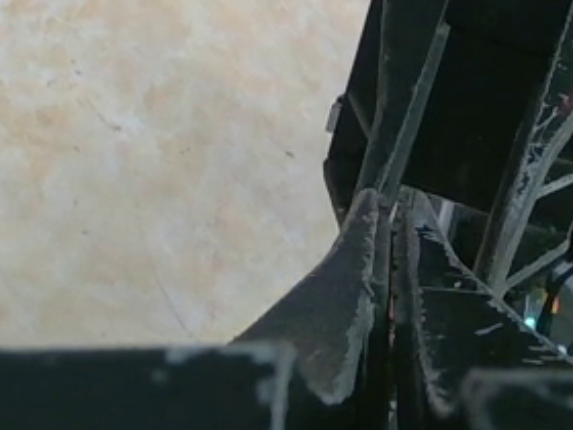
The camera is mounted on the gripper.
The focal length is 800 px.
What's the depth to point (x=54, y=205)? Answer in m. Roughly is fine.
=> 0.41 metres.
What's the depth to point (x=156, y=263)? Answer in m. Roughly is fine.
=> 0.43 metres.
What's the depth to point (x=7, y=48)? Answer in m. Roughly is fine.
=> 0.45 metres.
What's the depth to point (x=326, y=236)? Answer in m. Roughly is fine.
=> 0.51 metres.
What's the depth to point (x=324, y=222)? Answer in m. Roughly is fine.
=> 0.51 metres.
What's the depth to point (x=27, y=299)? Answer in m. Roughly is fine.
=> 0.38 metres.
